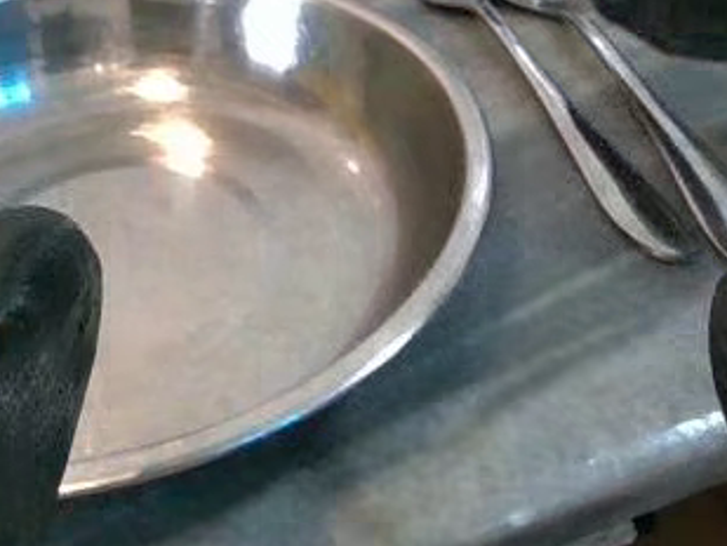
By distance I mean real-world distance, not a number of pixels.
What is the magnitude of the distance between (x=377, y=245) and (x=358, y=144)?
32mm

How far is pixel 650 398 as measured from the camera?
0.187 m

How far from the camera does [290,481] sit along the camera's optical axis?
17.4 cm

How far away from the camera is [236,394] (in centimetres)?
18.6

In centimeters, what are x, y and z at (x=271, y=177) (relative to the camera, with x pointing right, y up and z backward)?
(-2.2, 2.3, -22.9)

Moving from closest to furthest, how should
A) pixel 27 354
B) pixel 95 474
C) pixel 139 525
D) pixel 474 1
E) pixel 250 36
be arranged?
pixel 27 354 → pixel 95 474 → pixel 139 525 → pixel 250 36 → pixel 474 1

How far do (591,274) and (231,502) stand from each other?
0.092 m

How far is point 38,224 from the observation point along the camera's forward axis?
9.1 centimetres

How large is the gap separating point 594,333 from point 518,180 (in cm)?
4.9

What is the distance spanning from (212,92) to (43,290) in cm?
16.5

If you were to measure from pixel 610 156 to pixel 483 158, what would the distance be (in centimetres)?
5.4

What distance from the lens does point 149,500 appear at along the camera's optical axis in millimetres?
171

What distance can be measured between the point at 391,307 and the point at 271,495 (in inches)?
1.74

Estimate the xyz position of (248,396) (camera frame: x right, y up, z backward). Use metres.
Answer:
(-0.022, -0.024, -0.185)

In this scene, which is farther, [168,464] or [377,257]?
[377,257]

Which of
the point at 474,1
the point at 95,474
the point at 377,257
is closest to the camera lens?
the point at 95,474

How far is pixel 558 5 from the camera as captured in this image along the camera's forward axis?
0.290 m

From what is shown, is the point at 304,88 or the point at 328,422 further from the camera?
the point at 304,88

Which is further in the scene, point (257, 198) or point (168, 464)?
point (257, 198)

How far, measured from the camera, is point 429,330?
19.9cm

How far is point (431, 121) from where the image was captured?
0.216 m

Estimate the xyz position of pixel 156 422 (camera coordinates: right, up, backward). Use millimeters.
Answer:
(-39, -28, -182)

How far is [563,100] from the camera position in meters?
0.254
